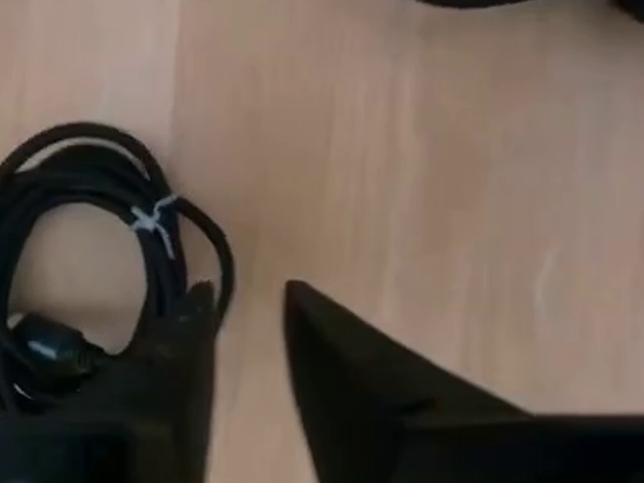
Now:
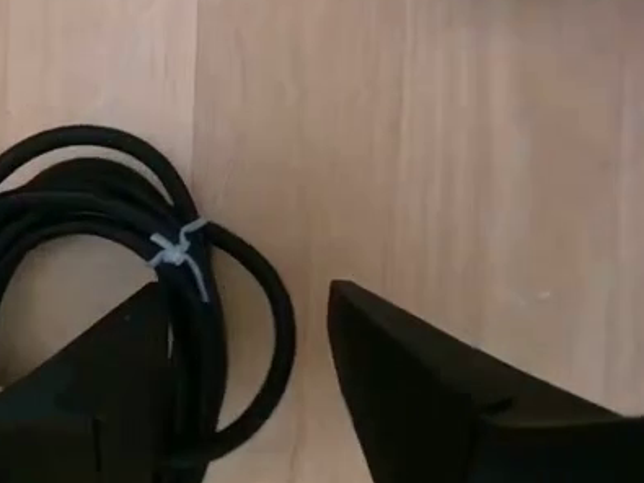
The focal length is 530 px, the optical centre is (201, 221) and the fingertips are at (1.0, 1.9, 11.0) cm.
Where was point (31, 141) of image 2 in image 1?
[45, 134]
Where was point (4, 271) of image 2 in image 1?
[23, 230]
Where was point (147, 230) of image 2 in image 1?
[129, 203]
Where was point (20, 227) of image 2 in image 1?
[34, 198]
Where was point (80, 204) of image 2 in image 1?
[79, 181]
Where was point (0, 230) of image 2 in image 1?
[20, 200]
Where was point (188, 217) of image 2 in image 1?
[161, 194]
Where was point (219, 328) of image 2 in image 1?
[182, 278]
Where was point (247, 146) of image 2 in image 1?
[212, 136]
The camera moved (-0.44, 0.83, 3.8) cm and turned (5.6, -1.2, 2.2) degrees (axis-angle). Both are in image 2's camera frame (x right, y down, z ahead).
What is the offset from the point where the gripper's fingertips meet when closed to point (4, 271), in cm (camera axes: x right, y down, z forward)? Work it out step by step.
In image 1: (23, 230)
Lens distortion: small
With the camera's turn undone = (23, 230) rotated by (-5.6, 1.2, -2.2) degrees = (36, 288)
Parallax in x = 36 - 4 = 32 px
Pixels from centre = 36 - 201 = -165 px
Depth = (focal length · move right - pixels from centre · move ahead) / parallax = (530 · (-0.44) - (-165) · 3.8) / 32 = (-233.2 - (-627)) / 32 = 393.8 / 32 = 12.3 cm
Right of the camera = (x - centre x) · depth / focal length = (4 - 201) · 12.3 / 530 = -4.6 cm
Down from the camera = (y - centre y) · depth / focal length = (271 - 221) · 12.3 / 530 = 1.2 cm
Offset = (right, down, depth) - fingertips = (-4.6, 1.2, 12.3) - (1.0, 1.9, 11.0) = (-5.6, -0.7, 1.3) cm
Between the fingers? no
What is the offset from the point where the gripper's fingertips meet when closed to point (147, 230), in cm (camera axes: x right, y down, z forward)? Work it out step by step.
In image 1: (129, 203)
Lens distortion: small
With the camera's turn undone = (129, 203) rotated by (-5.6, 1.2, -2.2) degrees = (141, 257)
Parallax in y = 257 - 230 = 27 px
Pixels from centre = 257 - 221 = 36 px
Depth = (focal length · move down - pixels from centre · move ahead) / parallax = (530 · 0.83 - 36 · 3.8) / 27 = (439.9 - 136.8) / 27 = 303.1 / 27 = 11.2 cm
Right of the camera = (x - centre x) · depth / focal length = (147 - 201) · 11.2 / 530 = -1.1 cm
Down from the camera = (y - centre y) · depth / focal length = (230 - 221) · 11.2 / 530 = 0.2 cm
Offset = (right, down, depth) - fingertips = (-1.1, 0.2, 11.2) - (1.0, 1.9, 11.0) = (-2.1, -1.7, 0.2) cm
Between the fingers? maybe
